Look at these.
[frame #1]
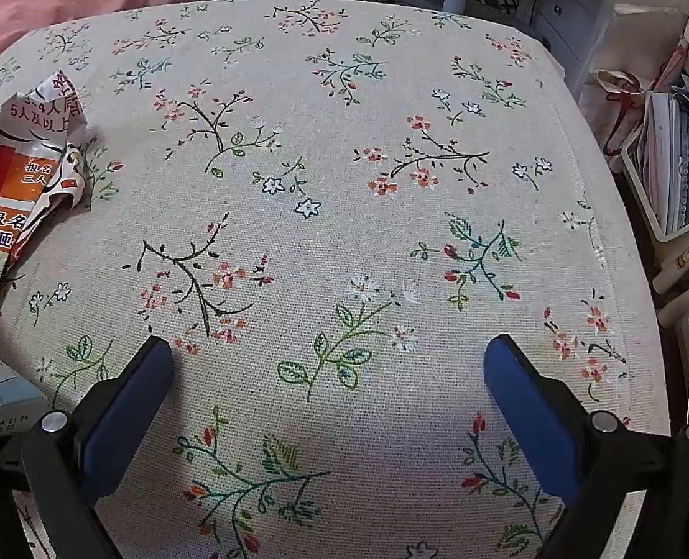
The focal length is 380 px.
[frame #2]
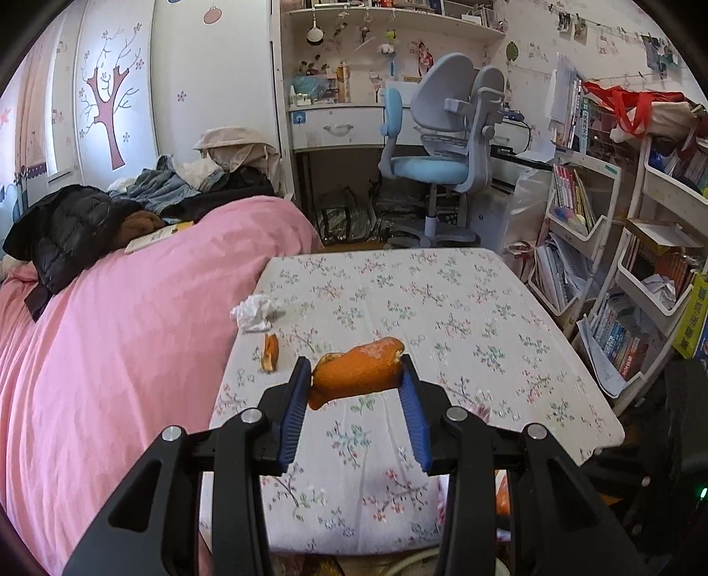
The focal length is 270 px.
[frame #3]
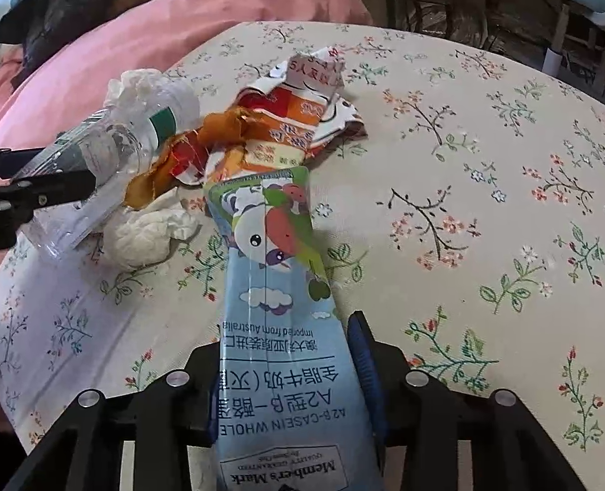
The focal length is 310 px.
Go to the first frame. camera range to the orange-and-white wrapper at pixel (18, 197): 12.8 centimeters
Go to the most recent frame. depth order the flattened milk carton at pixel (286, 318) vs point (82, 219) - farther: Point (82, 219)
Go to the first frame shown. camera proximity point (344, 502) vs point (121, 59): Point (344, 502)
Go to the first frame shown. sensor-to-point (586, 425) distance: 6.8 centimeters
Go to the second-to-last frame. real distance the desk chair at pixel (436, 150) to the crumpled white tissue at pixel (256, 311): 81.0 centimeters
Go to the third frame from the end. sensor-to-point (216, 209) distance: 14.0 centimeters
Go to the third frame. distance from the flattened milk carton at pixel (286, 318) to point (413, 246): 8.2 centimeters
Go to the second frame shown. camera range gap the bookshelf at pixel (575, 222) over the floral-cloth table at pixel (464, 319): 28.1 centimeters
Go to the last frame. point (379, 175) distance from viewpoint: 17.0 centimeters
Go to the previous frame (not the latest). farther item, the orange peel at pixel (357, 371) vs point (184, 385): Point (184, 385)
